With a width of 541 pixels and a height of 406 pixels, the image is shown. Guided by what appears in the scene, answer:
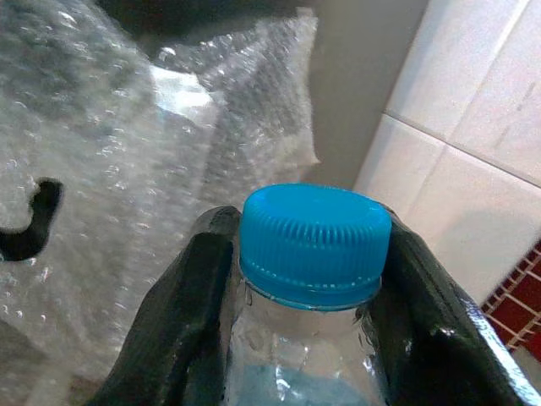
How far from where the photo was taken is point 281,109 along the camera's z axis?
27.0 cm

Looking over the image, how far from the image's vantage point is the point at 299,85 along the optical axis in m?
0.291

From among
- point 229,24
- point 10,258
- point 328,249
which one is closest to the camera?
point 328,249

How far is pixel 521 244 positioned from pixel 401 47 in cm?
31.5

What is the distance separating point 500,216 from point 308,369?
51.3 cm

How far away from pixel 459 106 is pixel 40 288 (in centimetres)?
52.5

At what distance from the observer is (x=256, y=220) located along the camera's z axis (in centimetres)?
6.6

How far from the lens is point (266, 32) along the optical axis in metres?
0.244

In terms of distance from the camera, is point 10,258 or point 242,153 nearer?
point 10,258

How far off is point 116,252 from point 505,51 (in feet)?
1.649

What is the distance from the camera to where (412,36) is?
1.608 feet

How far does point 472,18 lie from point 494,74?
0.261 ft

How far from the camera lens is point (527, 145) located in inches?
17.29

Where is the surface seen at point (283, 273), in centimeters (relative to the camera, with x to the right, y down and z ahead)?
(0.2, 1.4, 6.3)

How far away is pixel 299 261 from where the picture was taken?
0.061m

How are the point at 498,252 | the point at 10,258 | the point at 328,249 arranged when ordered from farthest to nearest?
the point at 498,252
the point at 10,258
the point at 328,249

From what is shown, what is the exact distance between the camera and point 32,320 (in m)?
0.157

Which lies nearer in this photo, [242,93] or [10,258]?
[10,258]

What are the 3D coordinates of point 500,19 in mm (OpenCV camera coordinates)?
(286, -222, 429)

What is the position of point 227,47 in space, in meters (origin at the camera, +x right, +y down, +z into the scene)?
(-0.028, -0.096, 0.221)

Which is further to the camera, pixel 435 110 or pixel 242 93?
pixel 435 110

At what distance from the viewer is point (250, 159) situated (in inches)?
10.05

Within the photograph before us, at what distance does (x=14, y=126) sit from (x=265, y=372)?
0.130 meters
